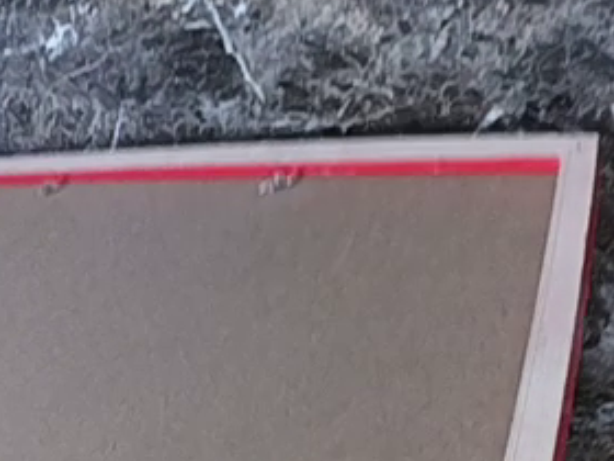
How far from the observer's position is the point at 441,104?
0.367 meters

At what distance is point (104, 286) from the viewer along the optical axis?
1.206 feet

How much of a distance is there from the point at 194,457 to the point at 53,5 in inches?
14.89

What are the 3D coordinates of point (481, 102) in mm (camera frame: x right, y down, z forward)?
(85, -63, 358)

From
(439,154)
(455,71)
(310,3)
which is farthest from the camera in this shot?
(310,3)

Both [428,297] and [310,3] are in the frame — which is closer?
[428,297]

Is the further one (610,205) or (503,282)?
(610,205)

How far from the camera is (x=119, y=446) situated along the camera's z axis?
294 mm

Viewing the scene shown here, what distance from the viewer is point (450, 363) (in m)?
0.262

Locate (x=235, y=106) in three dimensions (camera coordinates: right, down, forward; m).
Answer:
(-0.041, -0.070, 0.426)

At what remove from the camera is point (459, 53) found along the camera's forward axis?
0.366m

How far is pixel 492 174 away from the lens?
316mm

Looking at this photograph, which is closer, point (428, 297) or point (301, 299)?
point (428, 297)

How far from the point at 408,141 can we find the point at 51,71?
29.1cm

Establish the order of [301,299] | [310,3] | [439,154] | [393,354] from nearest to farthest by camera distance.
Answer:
1. [393,354]
2. [301,299]
3. [439,154]
4. [310,3]

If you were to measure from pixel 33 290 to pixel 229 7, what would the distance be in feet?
0.656

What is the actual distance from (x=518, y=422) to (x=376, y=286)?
8.7 centimetres

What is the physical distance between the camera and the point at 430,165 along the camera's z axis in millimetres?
334

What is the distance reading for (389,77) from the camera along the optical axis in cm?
38.3

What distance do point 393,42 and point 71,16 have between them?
254 mm

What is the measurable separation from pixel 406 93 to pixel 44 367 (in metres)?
0.226

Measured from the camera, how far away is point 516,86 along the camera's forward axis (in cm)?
35.0

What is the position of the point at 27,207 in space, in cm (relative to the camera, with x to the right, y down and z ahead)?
(-17.6, -1.4, 45.2)
